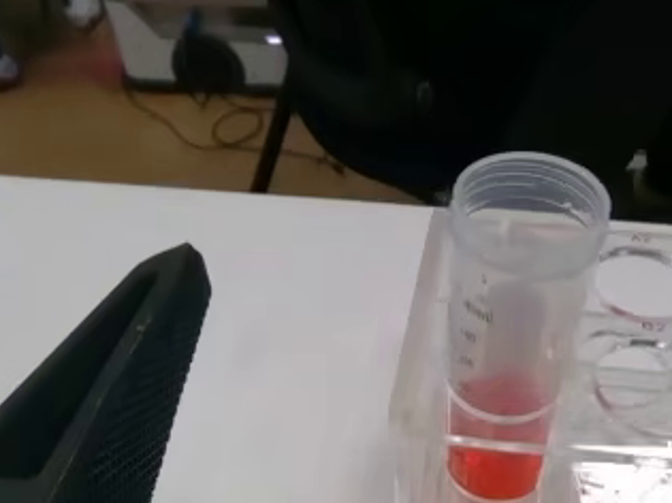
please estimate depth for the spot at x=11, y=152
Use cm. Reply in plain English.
The depth of the spot at x=11, y=152 is 185.0 cm.

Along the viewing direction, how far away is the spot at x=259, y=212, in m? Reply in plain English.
The range from the camera to the spot at x=259, y=212 is 0.344 m.

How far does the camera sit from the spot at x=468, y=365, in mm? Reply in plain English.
Relative to the camera, the spot at x=468, y=365 sits at a depth of 159 mm.

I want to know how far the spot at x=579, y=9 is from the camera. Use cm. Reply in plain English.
The distance from the camera to the spot at x=579, y=9 is 65.2 cm.

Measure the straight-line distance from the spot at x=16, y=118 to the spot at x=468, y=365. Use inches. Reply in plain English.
The segment joining the spot at x=16, y=118 and the spot at x=468, y=365 has a length of 81.1 in.

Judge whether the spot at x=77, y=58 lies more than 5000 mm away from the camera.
No.

